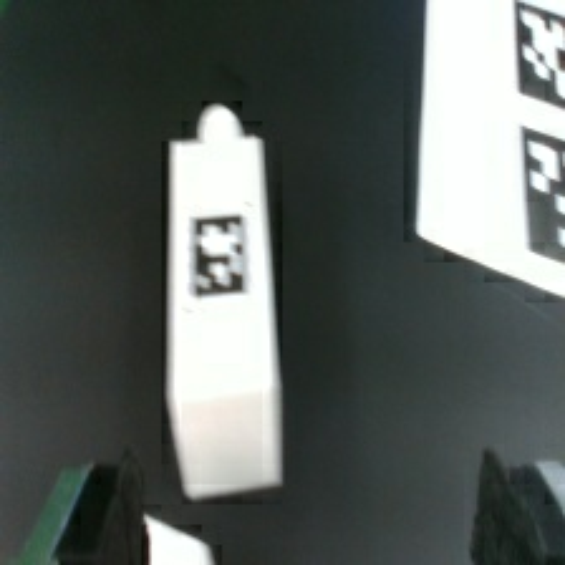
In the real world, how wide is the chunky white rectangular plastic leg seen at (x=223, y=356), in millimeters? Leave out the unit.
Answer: 37
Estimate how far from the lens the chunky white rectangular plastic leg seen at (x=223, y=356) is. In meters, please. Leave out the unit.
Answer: 0.138
